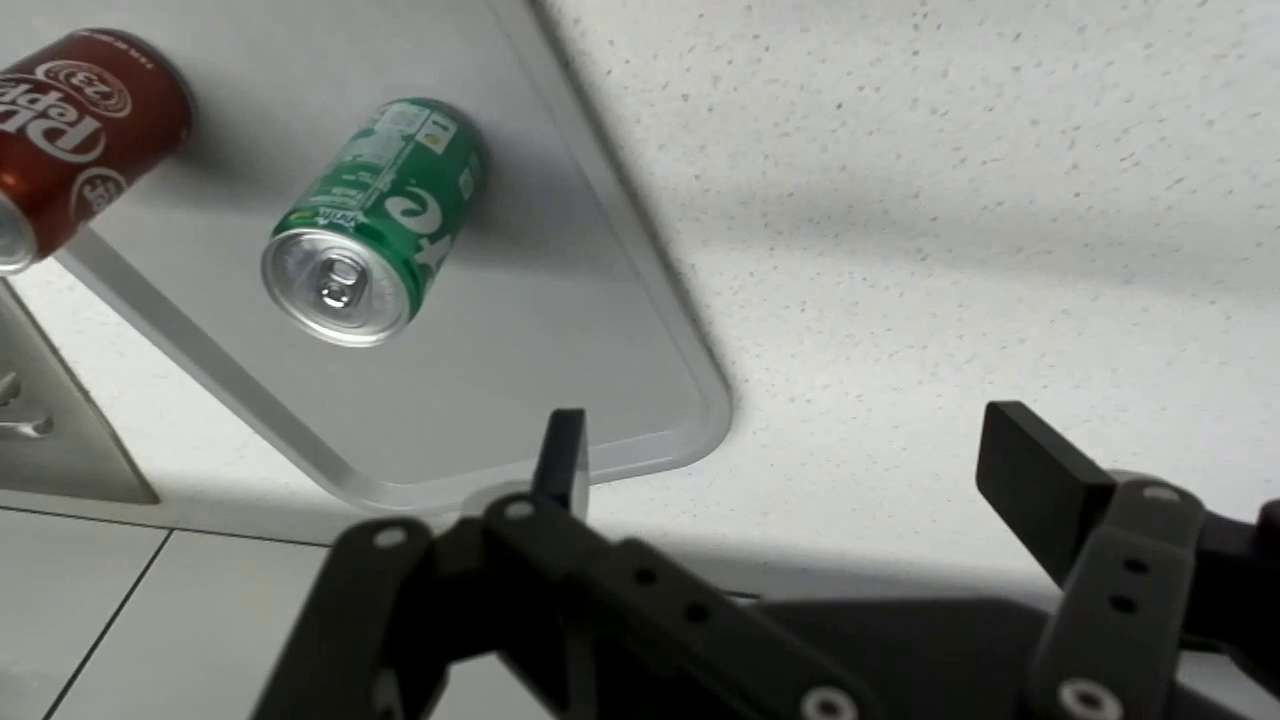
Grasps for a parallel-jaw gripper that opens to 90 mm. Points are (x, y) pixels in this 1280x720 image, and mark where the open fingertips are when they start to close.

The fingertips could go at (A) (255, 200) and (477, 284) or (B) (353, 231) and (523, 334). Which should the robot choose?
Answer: A

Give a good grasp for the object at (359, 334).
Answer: [[270, 182], [453, 295]]

